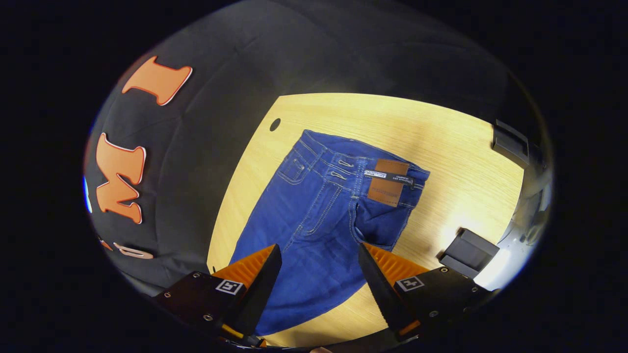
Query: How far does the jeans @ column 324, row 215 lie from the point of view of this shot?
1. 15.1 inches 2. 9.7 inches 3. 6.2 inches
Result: 2
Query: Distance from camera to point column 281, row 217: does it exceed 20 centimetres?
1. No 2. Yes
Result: 2
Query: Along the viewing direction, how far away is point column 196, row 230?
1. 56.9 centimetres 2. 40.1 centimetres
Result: 1
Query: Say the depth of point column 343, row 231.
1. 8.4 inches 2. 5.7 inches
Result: 1
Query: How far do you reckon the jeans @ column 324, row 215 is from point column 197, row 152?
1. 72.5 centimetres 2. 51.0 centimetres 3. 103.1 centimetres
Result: 2
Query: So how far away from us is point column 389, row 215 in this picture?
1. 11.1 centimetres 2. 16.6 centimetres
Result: 2
